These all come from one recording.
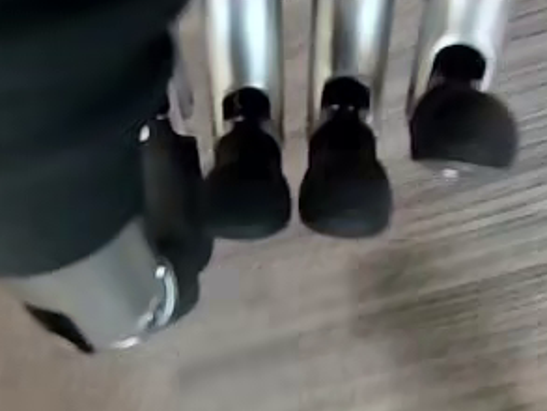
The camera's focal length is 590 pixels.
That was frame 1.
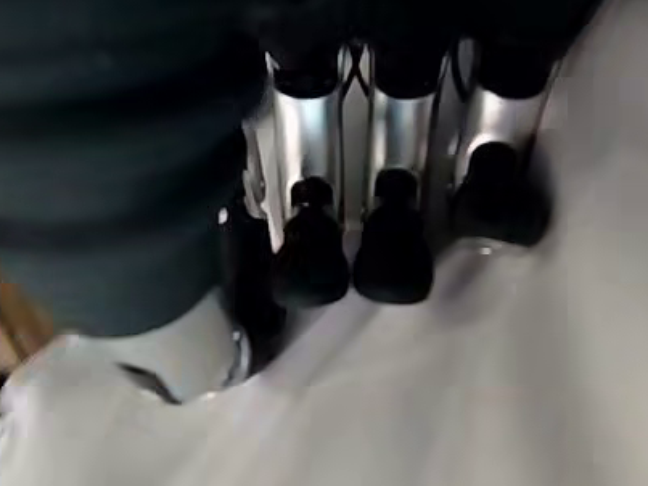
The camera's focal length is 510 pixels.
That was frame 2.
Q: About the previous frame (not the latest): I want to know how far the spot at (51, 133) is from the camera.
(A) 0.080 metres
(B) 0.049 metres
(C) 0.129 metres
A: (A) 0.080 metres
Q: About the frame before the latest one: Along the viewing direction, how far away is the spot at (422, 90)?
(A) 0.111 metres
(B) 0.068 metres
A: (A) 0.111 metres
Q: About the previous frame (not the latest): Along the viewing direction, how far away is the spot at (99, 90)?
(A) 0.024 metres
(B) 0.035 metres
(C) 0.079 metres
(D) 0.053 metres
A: (C) 0.079 metres
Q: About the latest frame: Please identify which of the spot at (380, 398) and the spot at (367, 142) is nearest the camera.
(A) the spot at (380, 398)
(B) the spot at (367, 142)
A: (B) the spot at (367, 142)
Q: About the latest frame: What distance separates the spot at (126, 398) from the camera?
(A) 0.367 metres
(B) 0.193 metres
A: (B) 0.193 metres
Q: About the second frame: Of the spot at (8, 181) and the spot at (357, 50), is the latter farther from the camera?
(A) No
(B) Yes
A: (B) Yes
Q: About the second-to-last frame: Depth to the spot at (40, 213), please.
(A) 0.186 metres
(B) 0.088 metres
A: (B) 0.088 metres
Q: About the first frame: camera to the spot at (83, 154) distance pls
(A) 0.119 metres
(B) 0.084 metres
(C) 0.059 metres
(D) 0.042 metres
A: (B) 0.084 metres
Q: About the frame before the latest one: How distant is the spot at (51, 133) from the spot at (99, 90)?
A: 0.009 metres.
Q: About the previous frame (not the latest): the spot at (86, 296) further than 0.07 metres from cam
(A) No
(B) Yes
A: (B) Yes
